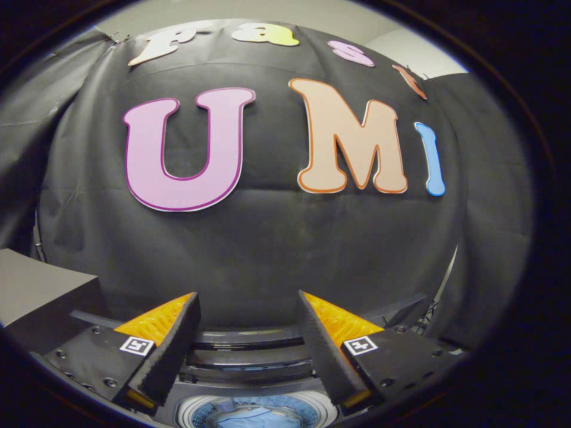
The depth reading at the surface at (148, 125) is 30.4 centimeters.
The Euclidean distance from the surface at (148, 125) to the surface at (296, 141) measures 32.3 centimeters.
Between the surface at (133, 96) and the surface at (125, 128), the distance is 11.8 centimeters.
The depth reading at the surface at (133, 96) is 28.3 centimeters.
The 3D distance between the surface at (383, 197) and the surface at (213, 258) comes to 41.2 centimeters.
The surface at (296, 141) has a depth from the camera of 36.3 centimeters.
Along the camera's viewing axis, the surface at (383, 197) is 42.1 centimeters out.
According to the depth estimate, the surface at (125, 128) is 29.3 centimeters from the camera.
